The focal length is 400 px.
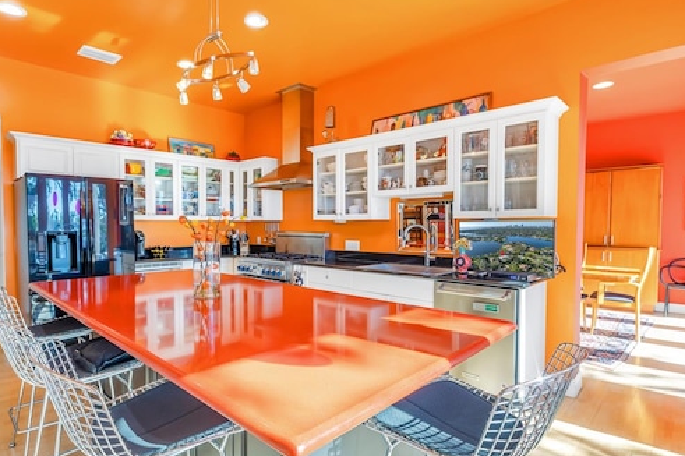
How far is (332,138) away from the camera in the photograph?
4.55 meters

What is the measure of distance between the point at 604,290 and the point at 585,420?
2.56 meters

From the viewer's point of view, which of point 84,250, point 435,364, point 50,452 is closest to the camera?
point 435,364

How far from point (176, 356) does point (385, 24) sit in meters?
3.17

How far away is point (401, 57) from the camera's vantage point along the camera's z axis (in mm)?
4074

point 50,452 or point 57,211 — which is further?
point 57,211

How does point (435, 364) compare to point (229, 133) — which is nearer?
point (435, 364)

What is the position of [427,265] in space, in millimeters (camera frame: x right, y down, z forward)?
(777, 360, 3801)

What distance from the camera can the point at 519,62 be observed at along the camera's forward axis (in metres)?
3.42

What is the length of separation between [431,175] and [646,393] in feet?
7.71

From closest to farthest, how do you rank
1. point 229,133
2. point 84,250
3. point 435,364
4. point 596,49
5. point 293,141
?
point 435,364 < point 596,49 < point 84,250 < point 293,141 < point 229,133

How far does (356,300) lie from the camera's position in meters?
2.03

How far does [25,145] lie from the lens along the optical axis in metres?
3.69

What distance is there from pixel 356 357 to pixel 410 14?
2.97m

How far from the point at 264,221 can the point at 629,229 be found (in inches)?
208

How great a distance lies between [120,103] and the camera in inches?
182

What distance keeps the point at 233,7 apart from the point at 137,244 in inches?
112

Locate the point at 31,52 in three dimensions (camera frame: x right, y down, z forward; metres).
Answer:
(-3.00, -1.69, 3.70)

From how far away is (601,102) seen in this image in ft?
18.0

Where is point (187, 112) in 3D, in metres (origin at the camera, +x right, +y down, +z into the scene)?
(-2.09, -1.54, 5.27)

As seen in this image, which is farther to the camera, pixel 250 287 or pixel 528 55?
pixel 528 55

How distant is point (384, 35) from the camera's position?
3.60 metres

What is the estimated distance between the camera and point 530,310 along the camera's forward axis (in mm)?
2878
